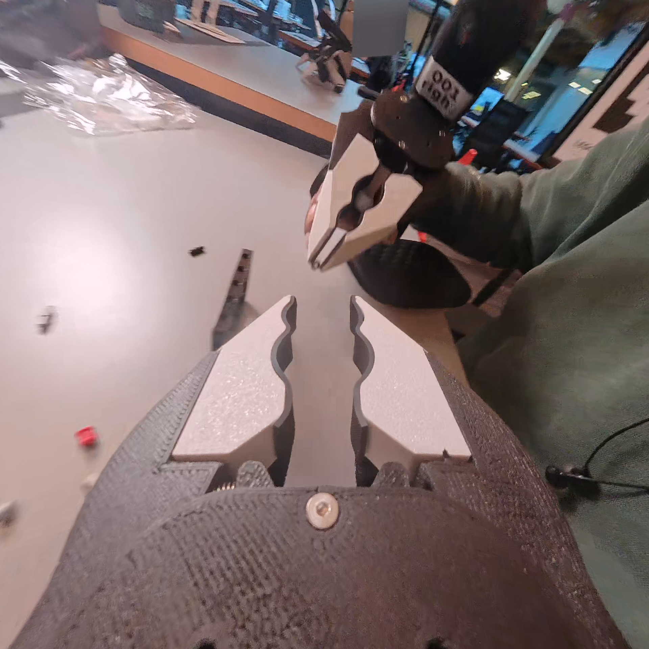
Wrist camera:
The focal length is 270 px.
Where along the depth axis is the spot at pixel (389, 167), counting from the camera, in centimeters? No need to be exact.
Estimated at 22 centimeters.

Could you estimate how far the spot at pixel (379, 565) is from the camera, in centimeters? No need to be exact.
Approximately 4 centimeters.

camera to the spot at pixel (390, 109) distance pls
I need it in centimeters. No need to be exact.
Maybe 20 centimeters.

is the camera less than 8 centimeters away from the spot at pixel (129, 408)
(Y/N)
N.

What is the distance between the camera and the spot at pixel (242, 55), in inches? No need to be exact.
Maybe 31 inches.

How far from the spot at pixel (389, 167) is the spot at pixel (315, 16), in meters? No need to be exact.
My estimate is 5.34 meters.

